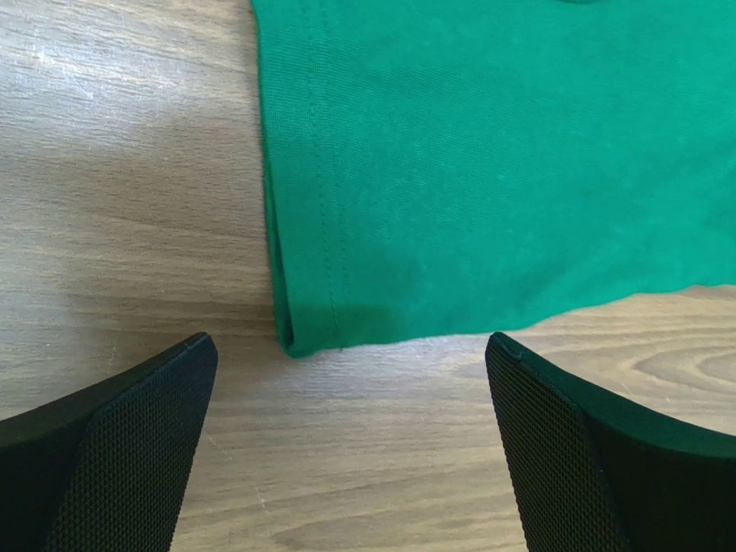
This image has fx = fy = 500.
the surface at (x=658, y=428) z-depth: 76 mm
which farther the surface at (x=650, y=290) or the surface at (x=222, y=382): the surface at (x=650, y=290)
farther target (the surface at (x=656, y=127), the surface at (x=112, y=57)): the surface at (x=656, y=127)
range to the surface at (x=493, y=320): 193 mm
